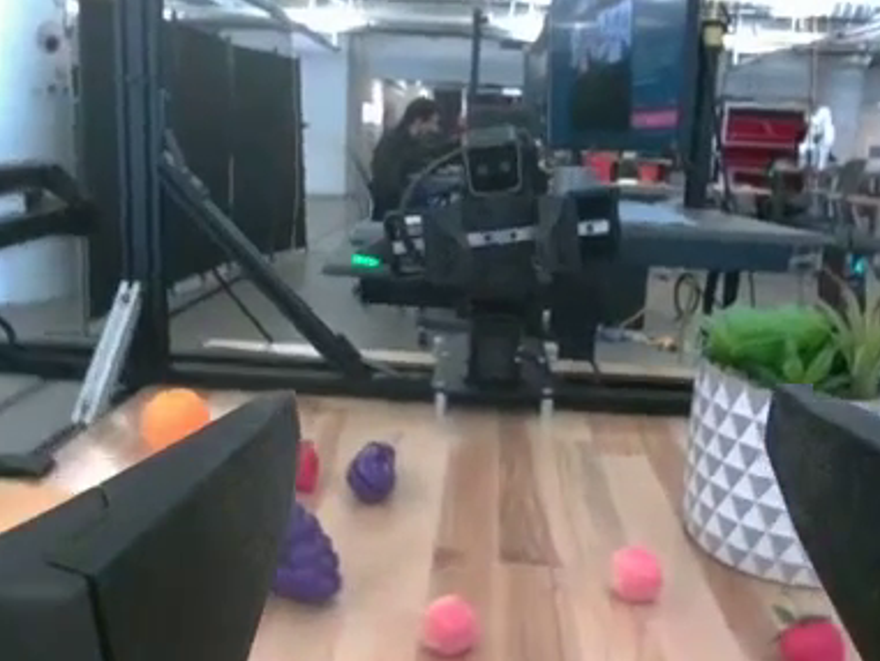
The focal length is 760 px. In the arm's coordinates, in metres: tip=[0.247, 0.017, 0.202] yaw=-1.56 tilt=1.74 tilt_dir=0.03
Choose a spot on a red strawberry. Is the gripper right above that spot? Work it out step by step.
Red strawberry: at (814, 648)
Where the gripper would land: below the picture
Offset right in the picture ≈ 0.189 m
Offset up in the picture ≈ 0.239 m
Picture right, in the arm's axes = (cos(yaw), sin(yaw)) = (cos(-1.56), sin(-1.56)) = (0.011, -1.000)
Picture up, in the arm's axes = (-sin(yaw), cos(yaw)) = (1.000, 0.011)
Move = offset right × picture right + offset up × picture up = 0.189 × (0.011, -1.000) + 0.239 × (1.000, 0.011) = (0.241, -0.186) m
Goal = tip + move = (0.247, 0.017) + (0.241, -0.186) = (0.488, -0.169) m
Distance to move = √(0.241² + (-0.186)²) = 0.304 m
Lined up (within 0.02 m)? 0.304 ≥ 0.02, so no
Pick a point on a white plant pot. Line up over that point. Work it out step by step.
White plant pot: at (735, 521)
Where the gripper would land: below the picture
Offset right in the picture ≈ 0.185 m
Offset up in the picture ≈ 0.349 m
Picture right, in the arm's axes = (cos(yaw), sin(yaw)) = (cos(-1.56), sin(-1.56)) = (0.011, -1.000)
Picture up, in the arm's axes = (-sin(yaw), cos(yaw)) = (1.000, 0.011)
Move = offset right × picture right + offset up × picture up = 0.185 × (0.011, -1.000) + 0.349 × (1.000, 0.011) = (0.351, -0.181) m
Goal = tip + move = (0.247, 0.017) + (0.351, -0.181) = (0.598, -0.164) m
Distance to move = √(0.351² + (-0.181)²) = 0.395 m
Lined up to begin with (within 0.02 m)? 0.395 ≥ 0.02, so no
